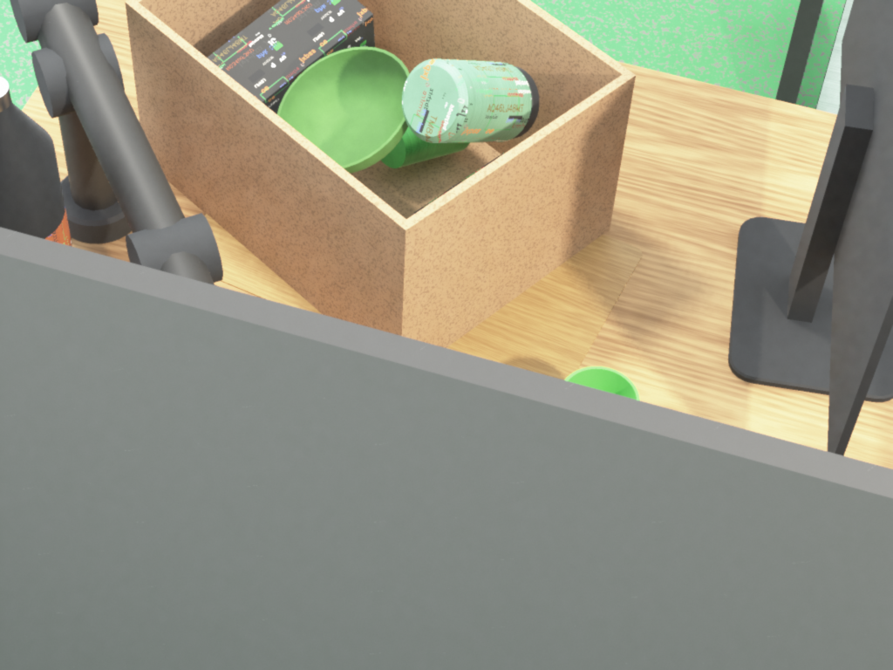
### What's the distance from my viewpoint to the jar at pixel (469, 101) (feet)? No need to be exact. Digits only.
5

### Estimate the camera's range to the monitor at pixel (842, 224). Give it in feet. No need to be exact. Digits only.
6

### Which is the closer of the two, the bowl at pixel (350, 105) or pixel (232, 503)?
pixel (232, 503)

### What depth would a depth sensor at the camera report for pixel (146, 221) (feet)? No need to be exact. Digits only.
5

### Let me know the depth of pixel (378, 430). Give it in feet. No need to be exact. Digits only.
4

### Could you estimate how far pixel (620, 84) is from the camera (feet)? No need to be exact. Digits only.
6

